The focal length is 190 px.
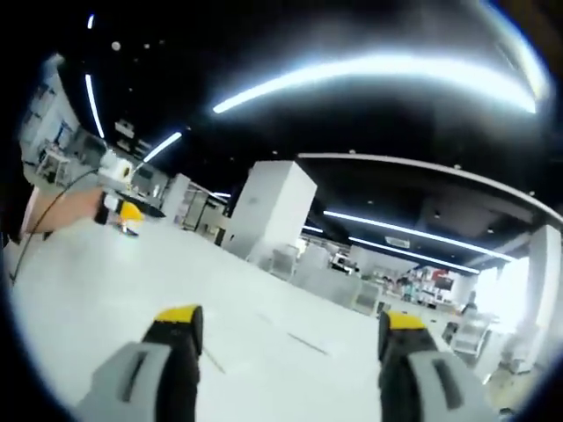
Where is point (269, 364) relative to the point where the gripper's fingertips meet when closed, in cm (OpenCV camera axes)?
(-4.1, 16.3, 9.7)

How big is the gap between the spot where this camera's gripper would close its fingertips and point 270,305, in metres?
0.451

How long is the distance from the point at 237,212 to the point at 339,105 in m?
2.684

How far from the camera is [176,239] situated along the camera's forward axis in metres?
0.945

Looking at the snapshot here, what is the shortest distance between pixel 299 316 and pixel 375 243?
510.1cm

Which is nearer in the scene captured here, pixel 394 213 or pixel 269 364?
pixel 269 364

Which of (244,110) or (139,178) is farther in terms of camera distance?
(139,178)

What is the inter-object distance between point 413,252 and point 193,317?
5.735m

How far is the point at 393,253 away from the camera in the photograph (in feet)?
15.044

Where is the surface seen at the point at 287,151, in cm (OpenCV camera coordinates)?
(-2.3, -127.0, 309.2)

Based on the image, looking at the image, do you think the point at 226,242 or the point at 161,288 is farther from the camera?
the point at 226,242

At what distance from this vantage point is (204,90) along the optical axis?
208.2cm

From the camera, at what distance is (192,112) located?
258.0cm

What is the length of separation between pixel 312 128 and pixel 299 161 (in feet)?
3.068

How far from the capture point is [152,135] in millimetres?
3461

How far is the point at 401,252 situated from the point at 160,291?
5.443 metres

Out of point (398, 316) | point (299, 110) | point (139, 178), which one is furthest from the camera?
point (139, 178)

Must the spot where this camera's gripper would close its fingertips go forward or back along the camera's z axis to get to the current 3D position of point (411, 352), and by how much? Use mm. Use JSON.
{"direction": "back", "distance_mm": 74}

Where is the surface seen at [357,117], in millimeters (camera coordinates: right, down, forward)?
(869, -1339, 1934)

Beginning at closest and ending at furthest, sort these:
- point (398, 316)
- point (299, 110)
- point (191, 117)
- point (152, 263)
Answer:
point (398, 316), point (152, 263), point (299, 110), point (191, 117)

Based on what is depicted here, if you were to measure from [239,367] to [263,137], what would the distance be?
3.200 m

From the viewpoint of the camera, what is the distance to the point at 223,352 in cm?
21.5

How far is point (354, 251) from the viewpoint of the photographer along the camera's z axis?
502.1cm

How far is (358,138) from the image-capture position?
7.489 feet

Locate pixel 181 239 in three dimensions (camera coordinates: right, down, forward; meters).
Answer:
(-0.668, 0.100, 1.017)

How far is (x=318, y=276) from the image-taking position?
3.874 ft

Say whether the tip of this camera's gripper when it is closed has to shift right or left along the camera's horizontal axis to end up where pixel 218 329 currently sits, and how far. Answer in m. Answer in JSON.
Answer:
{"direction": "left", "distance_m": 0.138}
